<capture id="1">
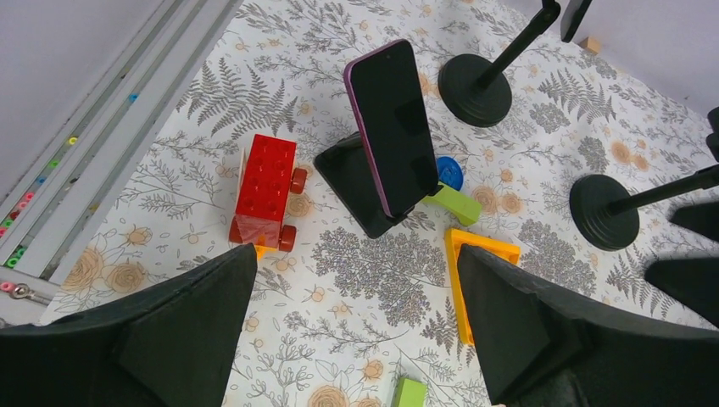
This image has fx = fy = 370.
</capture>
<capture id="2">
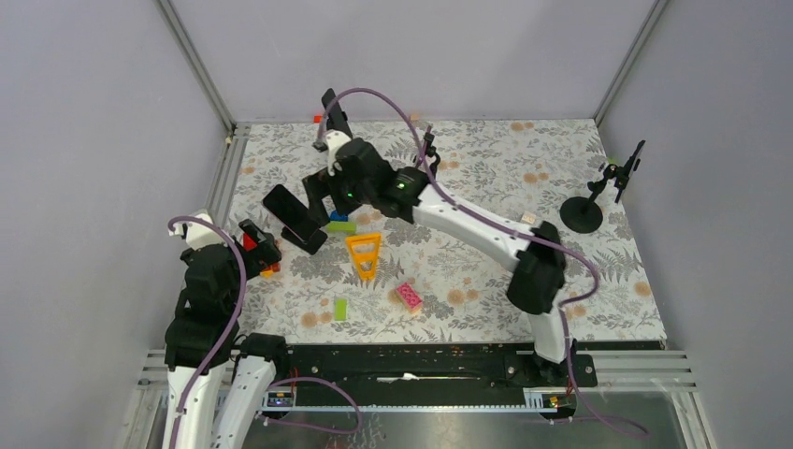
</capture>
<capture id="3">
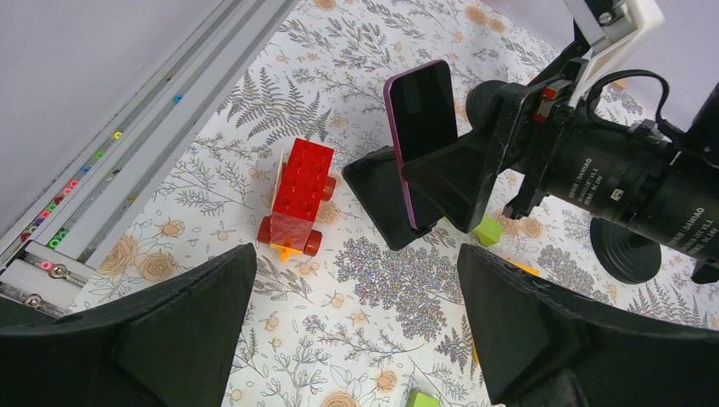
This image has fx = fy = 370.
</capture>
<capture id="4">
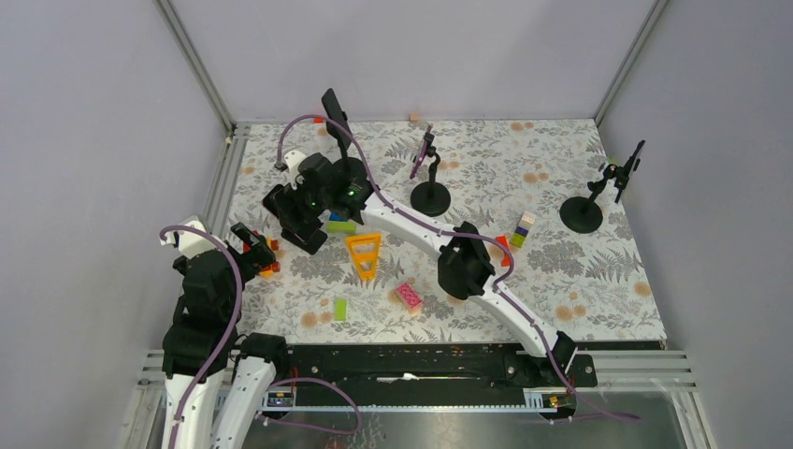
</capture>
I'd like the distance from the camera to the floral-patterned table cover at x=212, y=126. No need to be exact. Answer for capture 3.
Roughly 404 millimeters.
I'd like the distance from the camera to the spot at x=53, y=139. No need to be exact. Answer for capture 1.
About 377 millimeters.
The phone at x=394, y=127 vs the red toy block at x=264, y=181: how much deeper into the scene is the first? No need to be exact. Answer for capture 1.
Looks like 51 millimeters.
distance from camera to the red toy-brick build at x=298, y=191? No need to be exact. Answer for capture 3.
The red toy-brick build at x=298, y=191 sits about 271 millimeters away.
